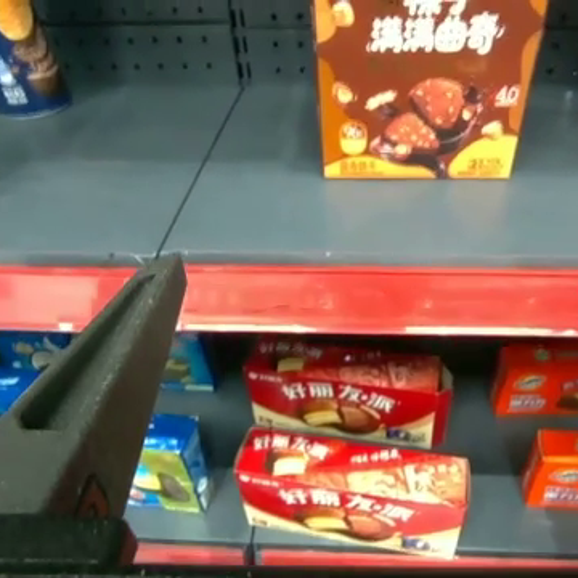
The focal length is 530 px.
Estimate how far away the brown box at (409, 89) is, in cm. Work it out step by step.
True size ≈ 13.6 cm
Edge pixels: (318, 89), (527, 89)
Size in pixels = 527 - 318 = 209 px
Distance from the camera = focal length × true size / size in pixels = 530 × 13.6 / 209 = 34.5 cm
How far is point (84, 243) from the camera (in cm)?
33.2
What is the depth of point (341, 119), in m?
0.358
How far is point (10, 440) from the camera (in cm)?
7.3
